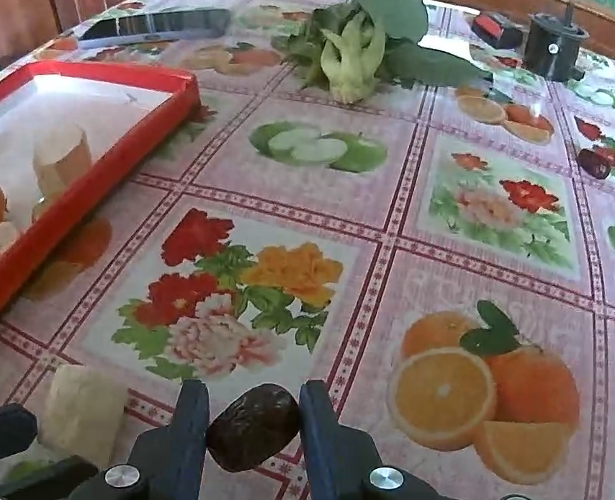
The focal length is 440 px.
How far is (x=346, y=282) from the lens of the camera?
0.661 ft

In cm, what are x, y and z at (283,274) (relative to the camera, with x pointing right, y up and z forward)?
(-1.1, -1.1, 20.3)

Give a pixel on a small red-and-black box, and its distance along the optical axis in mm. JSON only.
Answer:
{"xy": [497, 29], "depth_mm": 420}

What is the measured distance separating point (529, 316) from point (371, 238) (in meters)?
0.088

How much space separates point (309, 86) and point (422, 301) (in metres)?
0.203

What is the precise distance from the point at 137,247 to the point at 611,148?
37.4cm

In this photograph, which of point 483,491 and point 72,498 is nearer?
point 72,498

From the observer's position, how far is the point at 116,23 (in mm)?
433

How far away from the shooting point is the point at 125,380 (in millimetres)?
162

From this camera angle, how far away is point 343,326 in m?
0.185

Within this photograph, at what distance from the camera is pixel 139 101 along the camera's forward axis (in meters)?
0.311

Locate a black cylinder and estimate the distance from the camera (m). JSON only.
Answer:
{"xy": [554, 47], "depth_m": 0.366}

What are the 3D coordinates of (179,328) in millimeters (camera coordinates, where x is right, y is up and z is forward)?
(-54, -33, 181)

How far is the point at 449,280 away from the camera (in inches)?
8.04

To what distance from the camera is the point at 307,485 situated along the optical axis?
0.139 meters

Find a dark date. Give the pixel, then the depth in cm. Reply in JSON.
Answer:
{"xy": [252, 436], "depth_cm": 10.3}

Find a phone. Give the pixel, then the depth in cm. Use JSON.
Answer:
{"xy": [154, 26], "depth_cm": 41.8}

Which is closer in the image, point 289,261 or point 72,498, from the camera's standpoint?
point 72,498

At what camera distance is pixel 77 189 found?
0.201 m

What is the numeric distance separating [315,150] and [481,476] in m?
0.202
